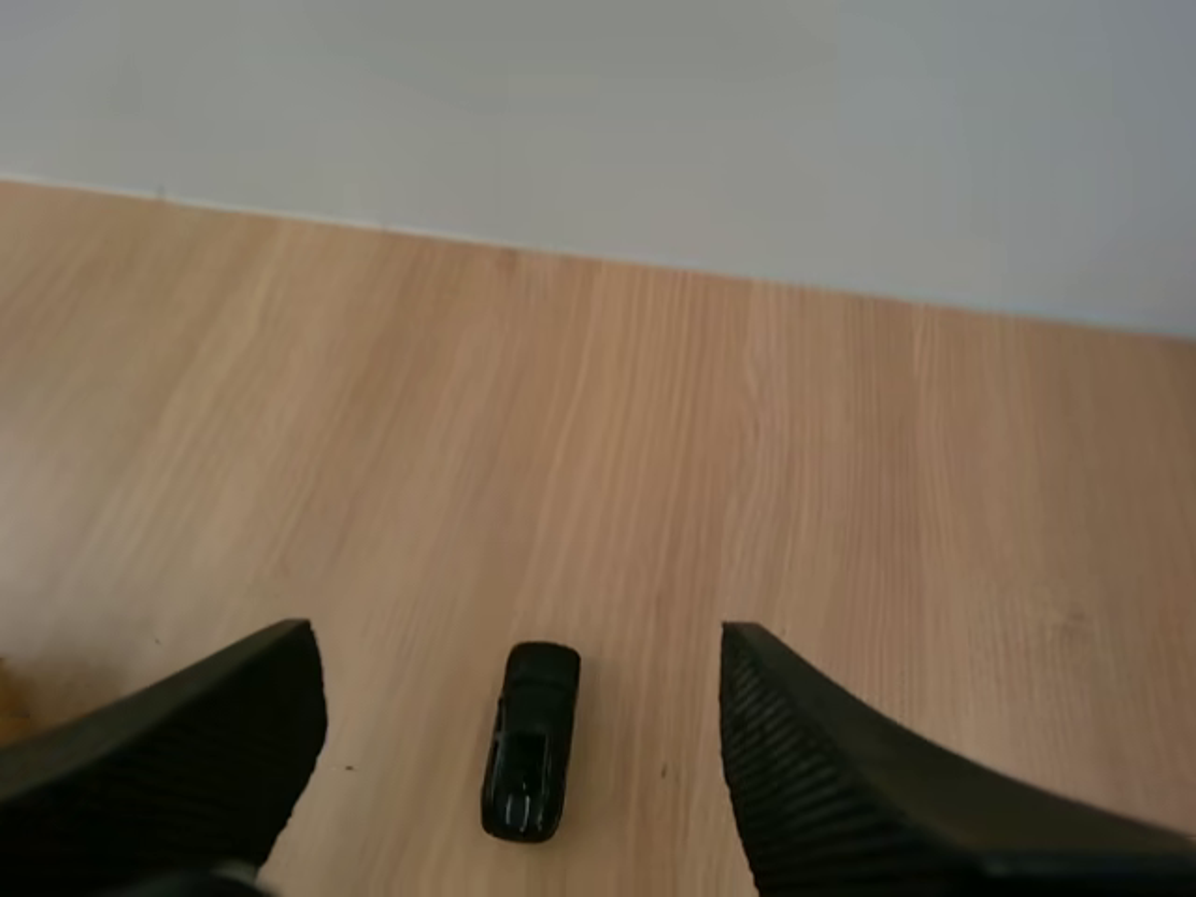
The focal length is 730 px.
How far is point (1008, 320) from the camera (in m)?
0.368
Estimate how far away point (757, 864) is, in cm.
9.3
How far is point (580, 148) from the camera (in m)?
0.334
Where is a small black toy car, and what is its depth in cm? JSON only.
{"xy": [533, 727], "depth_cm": 24.8}
